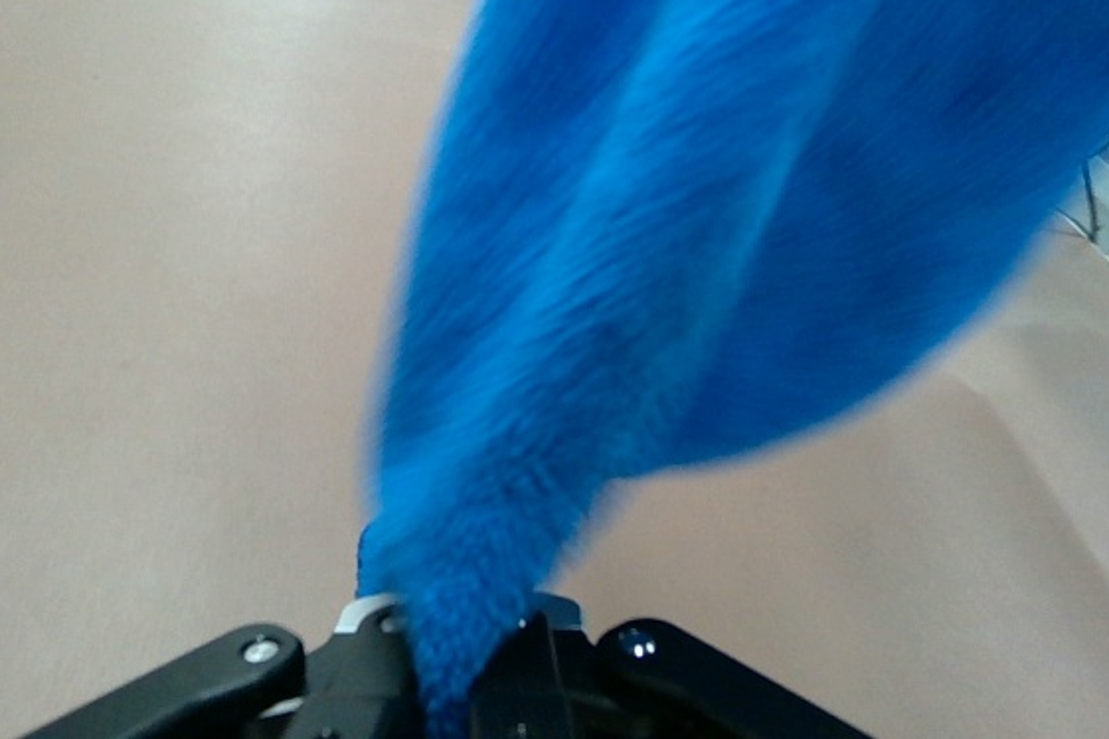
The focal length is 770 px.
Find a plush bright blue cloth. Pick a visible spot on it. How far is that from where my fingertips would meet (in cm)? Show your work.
Where the fingertips would meet: pixel (473, 562), depth: about 16.4 cm
Plush bright blue cloth: pixel (807, 42), depth: about 12.2 cm
Forward = object depth - fingertip depth = 12.2 - 16.4 = -4.2 cm
Right of the fingertips: about 5.6 cm
Down from the fingertips: about -9.9 cm
Distance = sqrt(forward^2 + right^2 + down^2) = sqrt((-4.2)^2 + 5.6^2 + (-9.9)^2) = 12.1 cm
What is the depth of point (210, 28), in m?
0.61
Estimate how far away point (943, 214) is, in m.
0.14
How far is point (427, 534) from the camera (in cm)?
12.3
